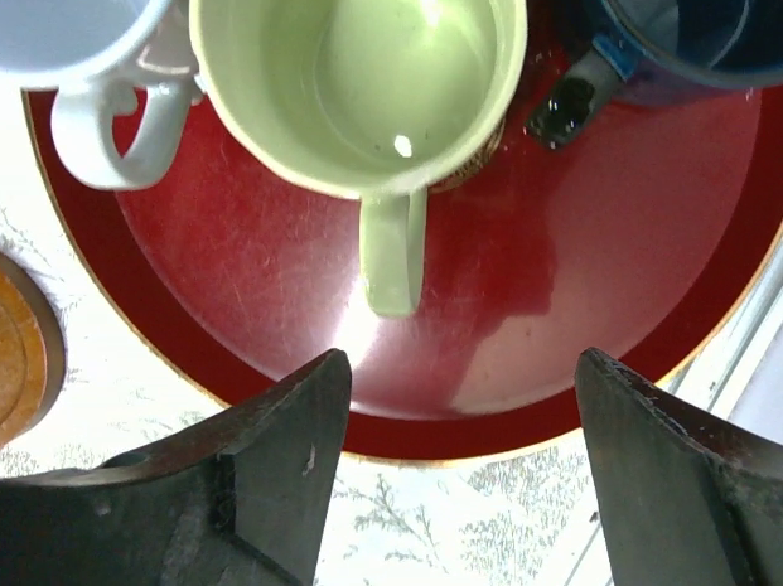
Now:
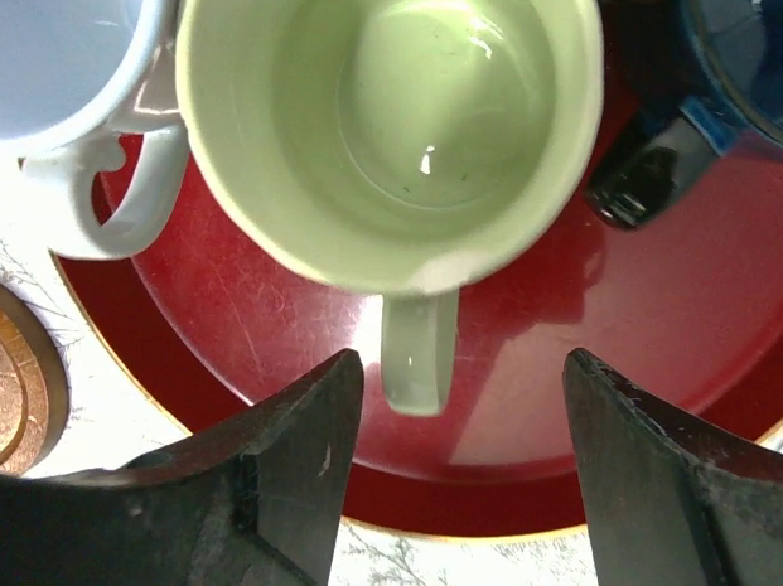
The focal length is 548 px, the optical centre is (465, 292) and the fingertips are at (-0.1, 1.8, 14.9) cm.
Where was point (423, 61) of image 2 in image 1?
[387, 35]
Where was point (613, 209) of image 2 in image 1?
[544, 133]
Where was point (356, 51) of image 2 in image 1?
[330, 29]
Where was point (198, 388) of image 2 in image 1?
[192, 339]
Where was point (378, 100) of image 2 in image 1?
[350, 69]
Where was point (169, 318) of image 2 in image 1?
[163, 277]
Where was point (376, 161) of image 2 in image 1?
[349, 123]
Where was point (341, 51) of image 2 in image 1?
[317, 30]
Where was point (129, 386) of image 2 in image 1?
[128, 334]
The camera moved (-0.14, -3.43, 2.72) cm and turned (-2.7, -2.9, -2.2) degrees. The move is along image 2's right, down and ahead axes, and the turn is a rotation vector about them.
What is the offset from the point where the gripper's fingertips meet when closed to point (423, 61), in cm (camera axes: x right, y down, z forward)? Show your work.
Same point in image 1: (387, 35)
Lens distortion: small
Corrected for the turn = (387, 35) rotated by (2.7, 2.9, 2.2) degrees = (424, 2)
Shift in y = 2 - 61 = -59 px
Pixels from centre = 2 - 292 = -290 px
Depth = (focal length * move down - pixels from centre * move ahead) / shift = (548 * (-3.43) - (-290) * 2.72) / (-59) = (-1879.64 - (-788.8)) / (-59) = -1090.84 / (-59) = 18.5 cm
Right of the camera = (x - centre x) * depth / focal length = (423 - 465) * 18.5 / 548 = -1.4 cm
Down from the camera = (y - centre y) * depth / focal length = (61 - 292) * 18.5 / 548 = -7.8 cm
From the fingertips = (right, down, depth) - fingertips = (-1.4, -7.8, 18.5) - (-0.1, 1.8, 14.9) = (-1.3, -9.6, 3.6) cm
Would the fingertips close on that exact spot? no
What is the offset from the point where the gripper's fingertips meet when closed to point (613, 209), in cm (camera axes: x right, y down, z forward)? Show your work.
Same point in image 1: (544, 133)
Lens distortion: small
Corrected for the turn = (544, 133) rotated by (2.7, 2.9, 2.2) degrees = (581, 107)
Shift in y = 107 - 209 = -102 px
Pixels from centre = 107 - 292 = -185 px
Depth = (focal length * move down - pixels from centre * move ahead) / shift = (548 * (-3.43) - (-185) * 2.72) / (-102) = (-1879.64 - (-503.2)) / (-102) = -1376.44 / (-102) = 13.5 cm
Right of the camera = (x - centre x) * depth / focal length = (613 - 465) * 13.5 / 548 = 3.6 cm
Down from the camera = (y - centre y) * depth / focal length = (209 - 292) * 13.5 / 548 = -2.0 cm
From the fingertips = (right, down, depth) - fingertips = (3.6, -2.0, 13.5) - (-0.1, 1.8, 14.9) = (3.7, -3.8, -1.4) cm
Would the fingertips close on that exact spot? no
